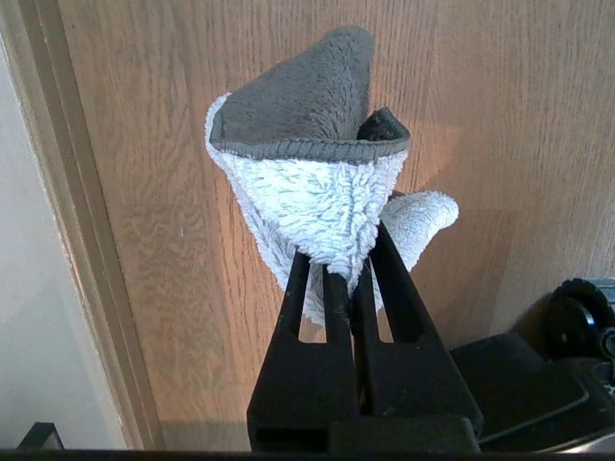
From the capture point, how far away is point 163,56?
1.381 feet

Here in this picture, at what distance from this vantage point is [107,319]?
0.500m

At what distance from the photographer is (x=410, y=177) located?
0.484m

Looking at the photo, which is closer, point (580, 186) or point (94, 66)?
point (94, 66)

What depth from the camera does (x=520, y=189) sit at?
488mm

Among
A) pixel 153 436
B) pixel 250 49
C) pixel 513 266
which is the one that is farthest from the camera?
pixel 153 436

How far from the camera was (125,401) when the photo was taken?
0.563m

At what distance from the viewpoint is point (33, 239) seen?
0.390 meters

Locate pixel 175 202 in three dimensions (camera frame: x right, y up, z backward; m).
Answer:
(-0.156, 0.033, -0.493)

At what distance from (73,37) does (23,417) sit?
0.367m

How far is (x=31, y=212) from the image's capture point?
15.21 inches

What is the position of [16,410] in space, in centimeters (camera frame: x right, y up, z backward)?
(-26.7, -16.6, -37.6)

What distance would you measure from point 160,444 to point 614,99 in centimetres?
77.8

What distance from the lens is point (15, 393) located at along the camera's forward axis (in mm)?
374

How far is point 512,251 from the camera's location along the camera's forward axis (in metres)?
0.525

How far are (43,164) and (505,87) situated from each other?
0.467 meters

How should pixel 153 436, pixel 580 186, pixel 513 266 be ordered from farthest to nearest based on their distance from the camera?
pixel 153 436
pixel 513 266
pixel 580 186

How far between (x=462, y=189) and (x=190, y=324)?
39.5 centimetres

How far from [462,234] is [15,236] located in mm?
474

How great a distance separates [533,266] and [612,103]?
0.206m

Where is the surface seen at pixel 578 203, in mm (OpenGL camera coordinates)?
(320, 31, -495)

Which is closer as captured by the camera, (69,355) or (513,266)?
(69,355)

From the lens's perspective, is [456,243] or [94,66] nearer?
[94,66]
